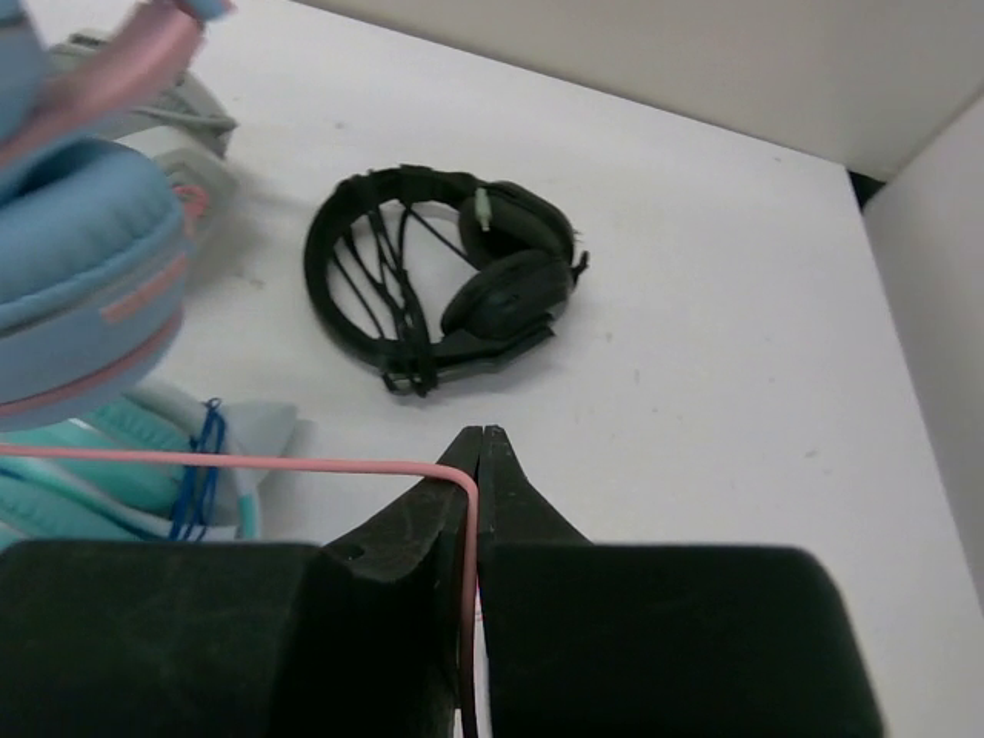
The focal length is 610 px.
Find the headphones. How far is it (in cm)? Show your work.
Pixel: (517, 239)
Endpoints: (317, 314), (565, 217)
Span in the image = √((565 − 317)² + (314 − 217)²) = 266 px
True span ≈ 17.5 cm
Distance from the camera = focal length × true span / span in the image = 610 × 17.5 / 266 = 40.1 cm
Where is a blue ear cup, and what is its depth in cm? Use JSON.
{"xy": [97, 249], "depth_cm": 12.7}
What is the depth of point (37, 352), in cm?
12.8
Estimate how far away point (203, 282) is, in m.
0.394
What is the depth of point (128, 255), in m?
0.130
